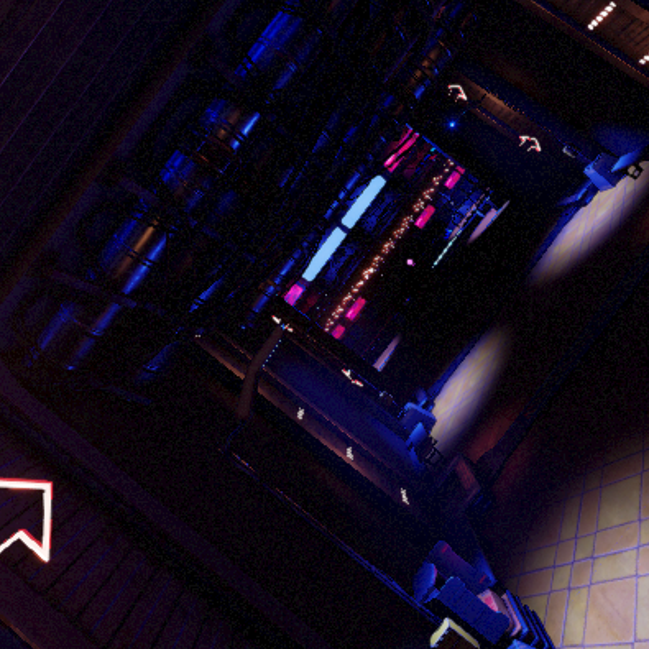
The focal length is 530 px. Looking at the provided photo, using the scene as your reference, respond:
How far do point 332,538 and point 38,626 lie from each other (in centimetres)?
398

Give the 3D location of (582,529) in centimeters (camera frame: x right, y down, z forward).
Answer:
(438, 339, 977)

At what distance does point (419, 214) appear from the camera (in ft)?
172

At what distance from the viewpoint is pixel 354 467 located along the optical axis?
13.0 metres

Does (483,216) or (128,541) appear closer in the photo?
(128,541)

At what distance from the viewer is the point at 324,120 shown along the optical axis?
8025 mm

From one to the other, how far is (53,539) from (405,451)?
52.1 feet

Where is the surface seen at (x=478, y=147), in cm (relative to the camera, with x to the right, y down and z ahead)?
(872, -1015, 2889)

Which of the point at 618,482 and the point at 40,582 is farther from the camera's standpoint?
the point at 618,482

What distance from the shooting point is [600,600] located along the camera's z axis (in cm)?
854

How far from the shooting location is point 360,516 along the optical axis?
471 inches

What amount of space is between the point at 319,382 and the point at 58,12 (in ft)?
55.5

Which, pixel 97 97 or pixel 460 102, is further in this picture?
pixel 460 102

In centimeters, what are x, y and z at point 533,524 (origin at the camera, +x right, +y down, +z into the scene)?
(404, 379, 1111)

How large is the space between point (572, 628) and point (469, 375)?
11.9m

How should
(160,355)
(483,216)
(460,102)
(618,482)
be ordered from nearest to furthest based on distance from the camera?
(160,355) → (618,482) → (460,102) → (483,216)

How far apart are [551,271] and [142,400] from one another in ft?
51.0

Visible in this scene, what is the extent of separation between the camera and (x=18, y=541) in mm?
5168

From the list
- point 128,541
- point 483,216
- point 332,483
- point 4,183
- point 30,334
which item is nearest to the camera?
point 4,183

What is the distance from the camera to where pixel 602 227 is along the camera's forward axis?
17.6m

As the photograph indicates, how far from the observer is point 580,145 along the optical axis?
20.0 metres

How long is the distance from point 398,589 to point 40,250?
21.2 feet

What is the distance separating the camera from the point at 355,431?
1778 cm
